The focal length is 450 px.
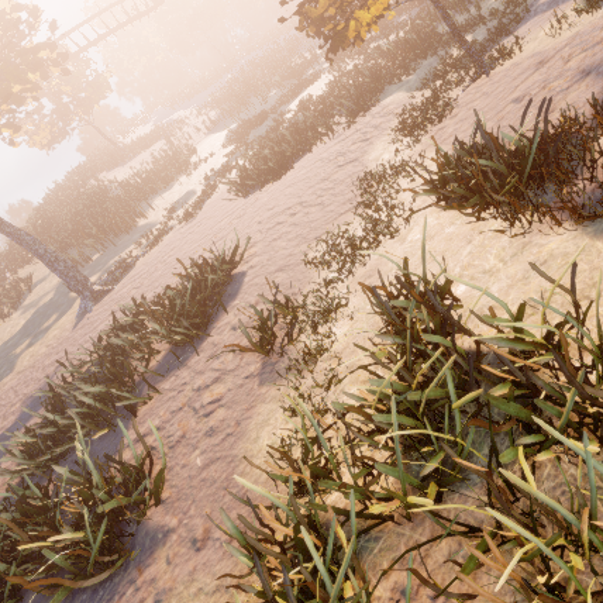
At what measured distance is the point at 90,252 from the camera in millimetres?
27947

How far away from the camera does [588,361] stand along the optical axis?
391 centimetres

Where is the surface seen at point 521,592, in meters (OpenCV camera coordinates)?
(1.57, 2.04, 3.24)

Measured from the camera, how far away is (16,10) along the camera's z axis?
67.5 ft

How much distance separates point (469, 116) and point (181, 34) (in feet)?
182

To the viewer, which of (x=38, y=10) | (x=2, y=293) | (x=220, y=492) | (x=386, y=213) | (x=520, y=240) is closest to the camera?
(x=520, y=240)

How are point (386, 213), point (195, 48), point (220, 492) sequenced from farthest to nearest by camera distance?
point (195, 48), point (386, 213), point (220, 492)

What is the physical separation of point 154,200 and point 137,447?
74.3 ft

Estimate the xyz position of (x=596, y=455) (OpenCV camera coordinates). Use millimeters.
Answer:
(2286, 1180, 3383)

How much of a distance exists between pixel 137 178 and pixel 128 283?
62.1 feet

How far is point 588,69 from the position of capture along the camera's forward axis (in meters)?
7.32

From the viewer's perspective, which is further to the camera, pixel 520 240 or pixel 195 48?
pixel 195 48

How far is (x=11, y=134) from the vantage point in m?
24.8

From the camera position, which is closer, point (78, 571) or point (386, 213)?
point (78, 571)

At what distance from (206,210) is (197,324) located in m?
10.5

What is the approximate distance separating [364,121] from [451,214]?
8.84 m

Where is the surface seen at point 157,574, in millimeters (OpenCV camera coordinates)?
(-1716, 3282, 6043)

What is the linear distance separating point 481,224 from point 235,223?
10.2m

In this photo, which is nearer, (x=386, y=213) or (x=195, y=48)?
(x=386, y=213)

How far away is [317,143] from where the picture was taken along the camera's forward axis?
16586 millimetres

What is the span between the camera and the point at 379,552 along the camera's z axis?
433 cm

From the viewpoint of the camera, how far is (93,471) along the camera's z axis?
7520 millimetres

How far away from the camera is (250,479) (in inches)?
248
